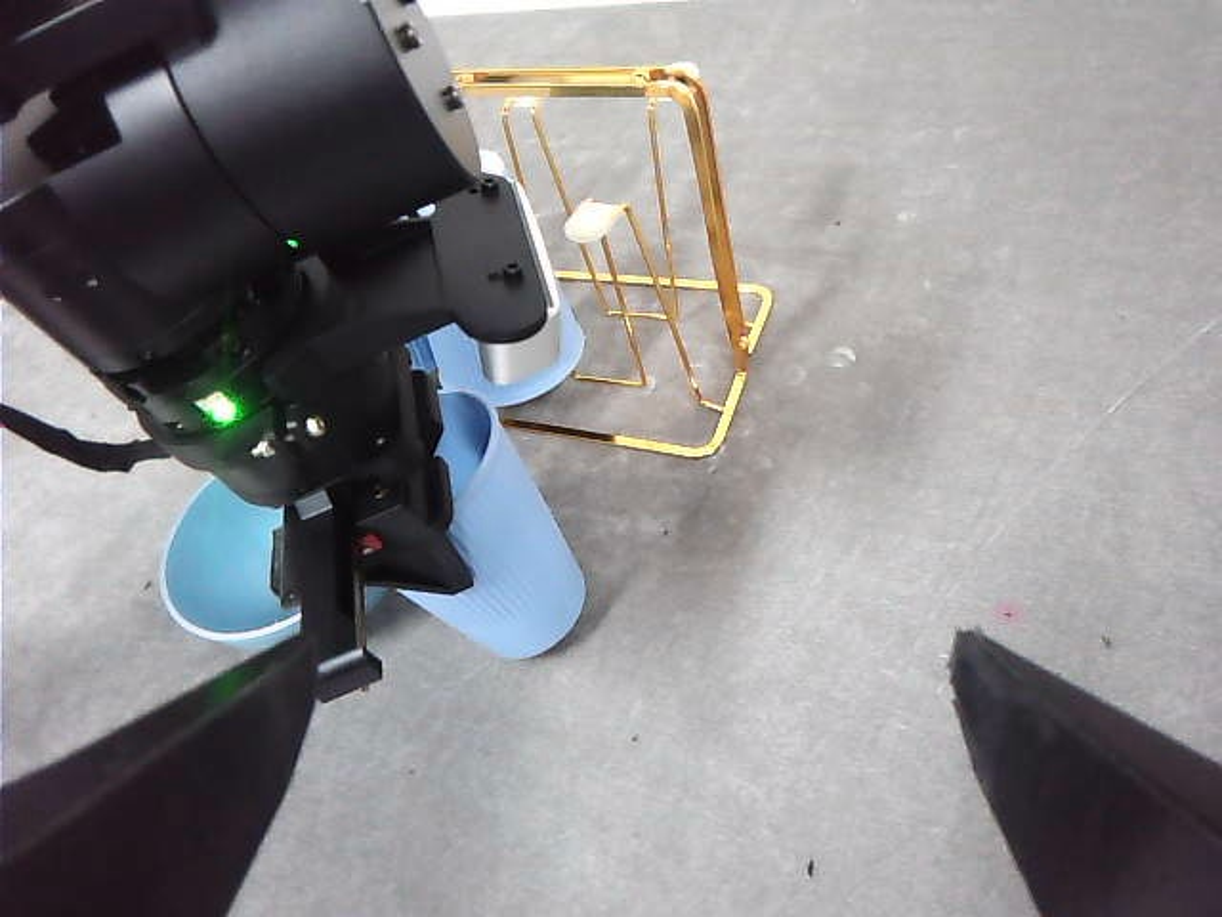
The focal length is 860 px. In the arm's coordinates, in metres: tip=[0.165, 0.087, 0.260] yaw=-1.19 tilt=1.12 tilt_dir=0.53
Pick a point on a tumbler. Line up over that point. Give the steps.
Tumbler: pixel (505, 553)
Spot straight below the gripper: below the picture
Error right in the picture ≈ -0.089 m
Error up in the picture ≈ 0.132 m
Picture right, in the arm's axes = (cos(yaw), sin(yaw)) = (cos(-1.19), sin(-1.19)) = (0.372, -0.928)
Picture up, in the arm's axes = (-sin(yaw), cos(yaw)) = (0.928, 0.372)
Move = error right × picture right + error up × picture up = -0.089 × (0.372, -0.928) + 0.132 × (0.928, 0.372) = (0.089, 0.132) m
Goal = tip + move = (0.165, 0.087) + (0.089, 0.132) = (0.254, 0.219) m
Distance to move = √(0.089² + 0.132²) = 0.159 m
Lined up already (within 0.02 m)? 0.159 ≥ 0.02, so no
